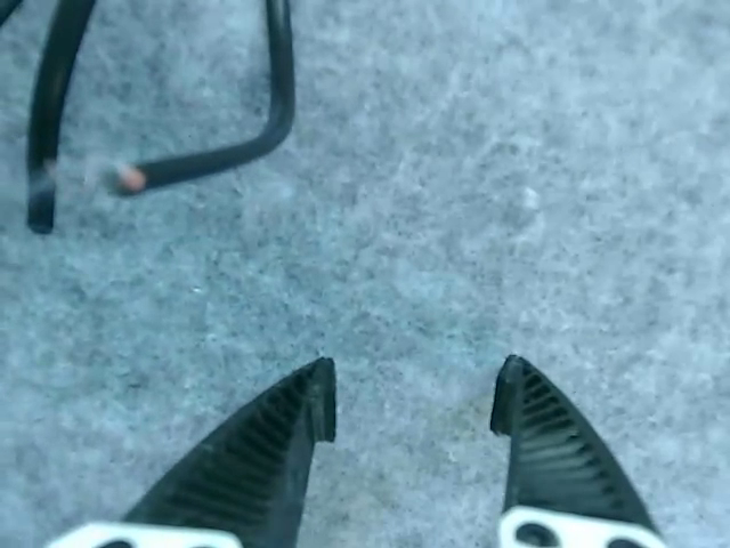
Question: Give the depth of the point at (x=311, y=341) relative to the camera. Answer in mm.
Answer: 122

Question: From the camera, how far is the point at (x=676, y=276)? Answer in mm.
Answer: 121

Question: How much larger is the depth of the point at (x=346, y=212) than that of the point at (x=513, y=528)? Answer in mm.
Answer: 43

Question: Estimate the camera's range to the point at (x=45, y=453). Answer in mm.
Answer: 123

